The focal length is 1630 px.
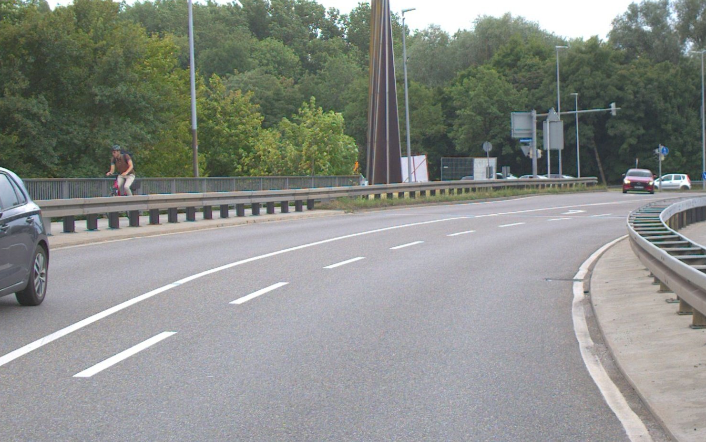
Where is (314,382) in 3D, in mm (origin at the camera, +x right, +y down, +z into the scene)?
(-259, 1093, 11183)

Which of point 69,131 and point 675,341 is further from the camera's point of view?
point 69,131

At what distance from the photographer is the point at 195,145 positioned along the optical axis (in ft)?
169

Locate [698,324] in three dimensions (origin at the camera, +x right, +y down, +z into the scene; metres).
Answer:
(3.02, 0.90, 14.33)

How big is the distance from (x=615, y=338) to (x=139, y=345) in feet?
13.5

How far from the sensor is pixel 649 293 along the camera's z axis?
58.2ft

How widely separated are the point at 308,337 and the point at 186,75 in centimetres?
3669

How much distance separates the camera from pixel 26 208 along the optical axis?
50.2 feet

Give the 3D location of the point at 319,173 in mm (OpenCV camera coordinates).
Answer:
(-1160, -1631, 56411)

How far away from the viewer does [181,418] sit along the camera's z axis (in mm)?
9665

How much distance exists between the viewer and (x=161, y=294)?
58.1 ft

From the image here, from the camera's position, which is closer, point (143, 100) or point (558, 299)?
point (558, 299)

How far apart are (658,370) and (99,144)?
40.1 metres

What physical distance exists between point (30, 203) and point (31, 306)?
1.02 m

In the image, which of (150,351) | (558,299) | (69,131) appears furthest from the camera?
(69,131)

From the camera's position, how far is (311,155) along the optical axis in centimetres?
6124

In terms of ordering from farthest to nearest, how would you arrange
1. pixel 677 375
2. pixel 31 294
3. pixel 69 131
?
pixel 69 131 > pixel 31 294 > pixel 677 375

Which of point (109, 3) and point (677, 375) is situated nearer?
point (677, 375)

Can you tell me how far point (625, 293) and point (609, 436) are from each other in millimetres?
9078

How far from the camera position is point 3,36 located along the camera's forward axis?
153ft

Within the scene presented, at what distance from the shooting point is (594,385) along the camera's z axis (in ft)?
37.0

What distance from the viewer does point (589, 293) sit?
18707mm

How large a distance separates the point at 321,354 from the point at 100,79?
35879 millimetres
